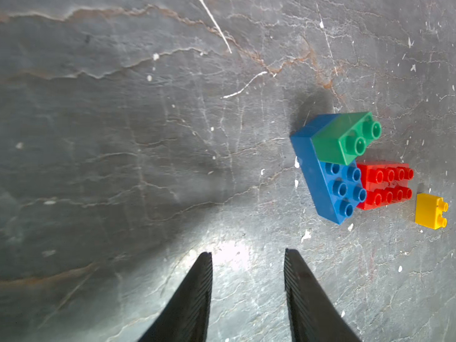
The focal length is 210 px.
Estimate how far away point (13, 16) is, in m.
0.074
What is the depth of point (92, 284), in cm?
9.0
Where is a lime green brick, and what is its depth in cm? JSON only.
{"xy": [340, 142], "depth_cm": 10.9}
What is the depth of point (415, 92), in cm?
22.3
